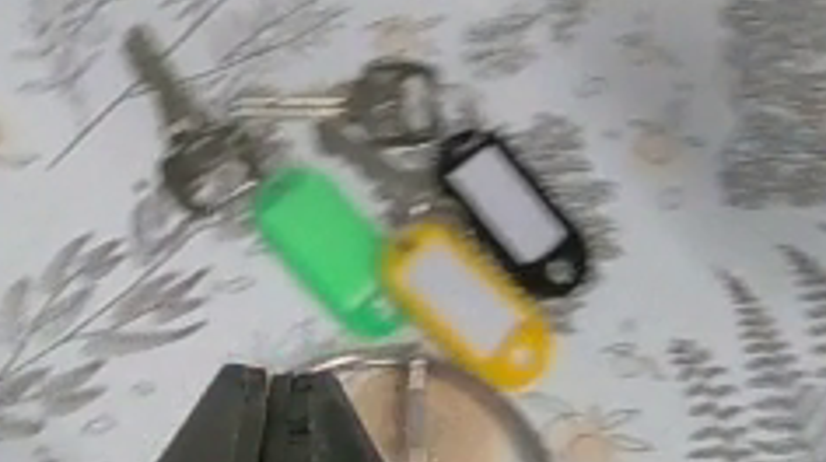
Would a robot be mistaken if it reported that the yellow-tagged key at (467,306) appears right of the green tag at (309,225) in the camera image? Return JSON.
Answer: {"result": "no"}
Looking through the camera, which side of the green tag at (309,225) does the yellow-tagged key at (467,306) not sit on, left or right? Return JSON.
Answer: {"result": "left"}
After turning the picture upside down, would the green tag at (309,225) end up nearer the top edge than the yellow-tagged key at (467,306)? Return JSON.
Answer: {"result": "no"}
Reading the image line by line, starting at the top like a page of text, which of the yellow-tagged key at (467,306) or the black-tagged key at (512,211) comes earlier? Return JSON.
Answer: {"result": "the black-tagged key"}
